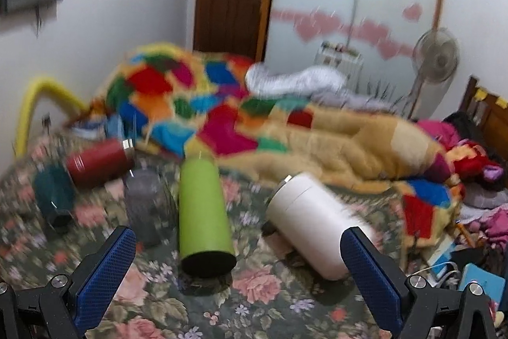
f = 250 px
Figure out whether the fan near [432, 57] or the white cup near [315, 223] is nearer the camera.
white cup

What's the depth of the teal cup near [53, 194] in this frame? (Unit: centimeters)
28.0

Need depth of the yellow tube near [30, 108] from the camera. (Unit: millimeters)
933

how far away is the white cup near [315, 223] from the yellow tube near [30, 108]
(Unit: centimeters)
139.8

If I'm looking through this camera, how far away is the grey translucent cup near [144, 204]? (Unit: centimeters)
27.4

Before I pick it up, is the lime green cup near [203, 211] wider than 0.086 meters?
nope

